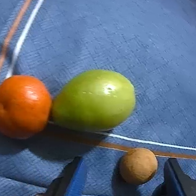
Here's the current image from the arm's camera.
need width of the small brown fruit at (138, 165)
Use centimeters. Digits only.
2.7
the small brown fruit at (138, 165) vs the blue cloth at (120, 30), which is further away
blue cloth
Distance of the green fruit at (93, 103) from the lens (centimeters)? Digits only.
10.0
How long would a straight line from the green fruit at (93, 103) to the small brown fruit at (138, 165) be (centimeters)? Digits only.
5.2
